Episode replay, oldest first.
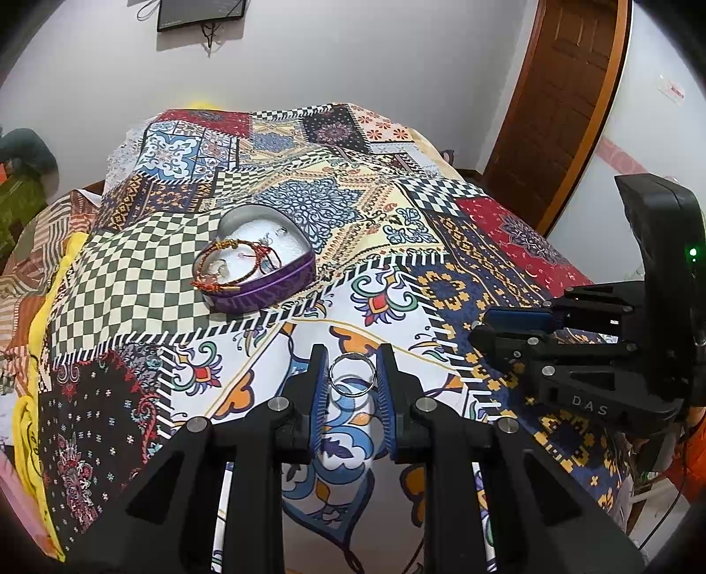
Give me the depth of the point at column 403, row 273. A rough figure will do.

It's about 20 cm away.

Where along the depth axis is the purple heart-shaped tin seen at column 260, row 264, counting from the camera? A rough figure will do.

It's 20 cm away.

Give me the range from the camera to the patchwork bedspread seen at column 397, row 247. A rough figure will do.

Its depth is about 22 cm.

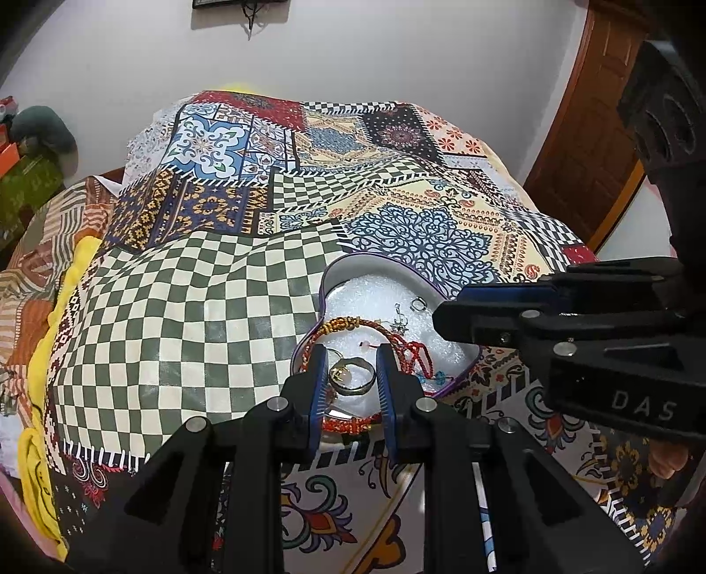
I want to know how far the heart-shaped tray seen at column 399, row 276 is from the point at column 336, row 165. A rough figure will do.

Around 30 cm.

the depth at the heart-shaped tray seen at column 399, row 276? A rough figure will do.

17 cm from the camera.

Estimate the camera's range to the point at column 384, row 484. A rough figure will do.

Roughly 11 cm.

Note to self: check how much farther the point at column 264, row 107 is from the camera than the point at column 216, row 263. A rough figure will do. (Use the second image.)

The gap is 27 cm.

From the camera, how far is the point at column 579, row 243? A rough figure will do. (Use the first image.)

Its depth is about 90 cm.

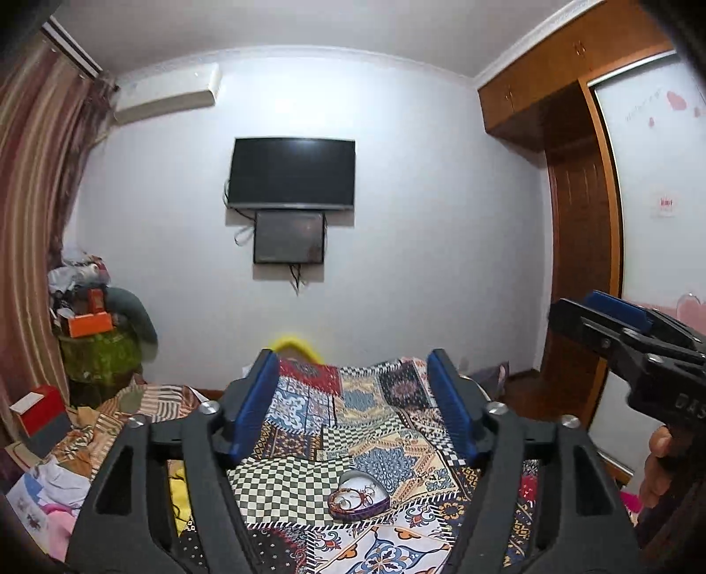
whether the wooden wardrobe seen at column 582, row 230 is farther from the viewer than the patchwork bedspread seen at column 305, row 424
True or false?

true

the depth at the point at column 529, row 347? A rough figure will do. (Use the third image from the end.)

Roughly 13 cm.

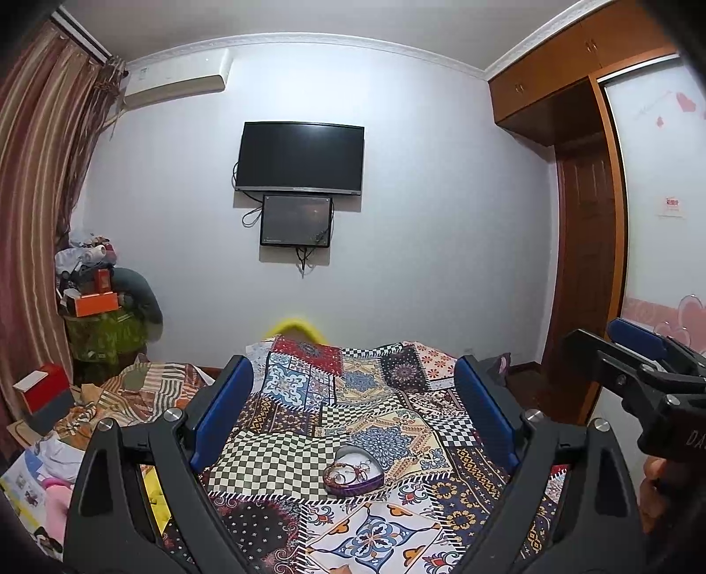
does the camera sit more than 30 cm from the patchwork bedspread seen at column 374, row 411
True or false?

true

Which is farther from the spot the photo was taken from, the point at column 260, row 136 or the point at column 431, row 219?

The farther one is the point at column 431, row 219.

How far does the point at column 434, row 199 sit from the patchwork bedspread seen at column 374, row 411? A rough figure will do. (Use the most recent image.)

Close to 144 cm.

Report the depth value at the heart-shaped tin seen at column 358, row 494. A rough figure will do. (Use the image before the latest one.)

36 cm from the camera.

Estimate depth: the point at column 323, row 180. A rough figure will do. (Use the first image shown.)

Roughly 33 cm from the viewpoint.

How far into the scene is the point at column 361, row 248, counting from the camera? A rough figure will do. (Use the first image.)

23 cm, roughly.

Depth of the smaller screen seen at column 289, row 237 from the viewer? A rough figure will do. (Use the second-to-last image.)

The depth is 146 cm.

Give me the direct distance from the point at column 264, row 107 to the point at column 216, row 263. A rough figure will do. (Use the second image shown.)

That's roughly 46 cm.

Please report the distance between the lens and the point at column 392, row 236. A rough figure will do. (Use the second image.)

Around 22 cm.

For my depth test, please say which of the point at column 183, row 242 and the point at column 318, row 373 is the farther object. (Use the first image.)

I'd go with the point at column 183, row 242.

